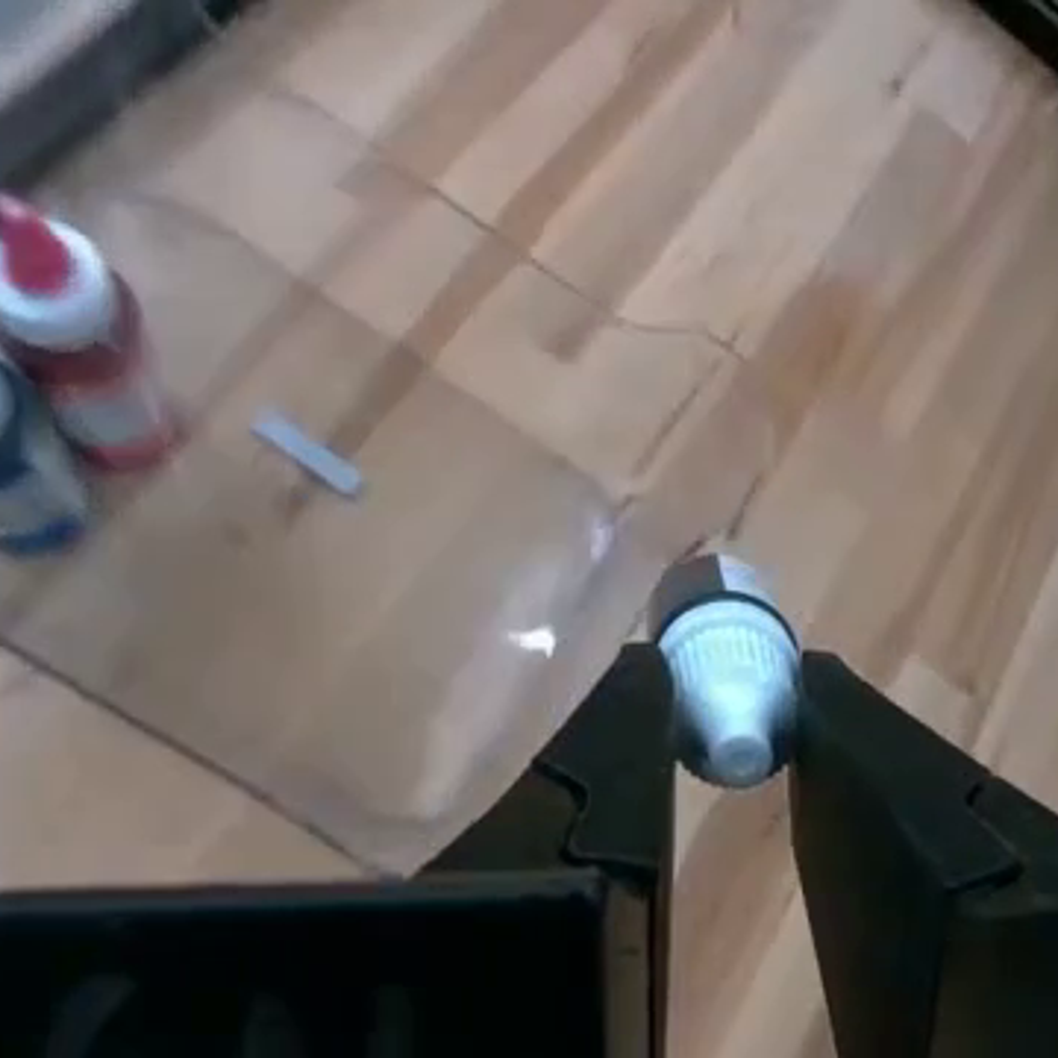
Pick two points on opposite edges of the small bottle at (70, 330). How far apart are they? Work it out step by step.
Physical size ≈ 3.0 cm
Opposite edges: (22, 365), (127, 290)
Size in the image = √((127 - 22)² + (365 - 290)²) = 129 px
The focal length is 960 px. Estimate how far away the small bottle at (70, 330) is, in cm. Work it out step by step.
Depth = focal length · physical size / size in the image = 960 · 3.0 / 129 = 22.3 cm
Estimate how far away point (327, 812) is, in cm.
30.4
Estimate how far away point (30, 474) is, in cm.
24.6
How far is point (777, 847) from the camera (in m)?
0.35
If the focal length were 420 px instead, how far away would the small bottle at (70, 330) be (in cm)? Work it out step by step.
Depth = focal length · physical size / size in the image = 420 · 3.0 / 129 = 9.8 cm
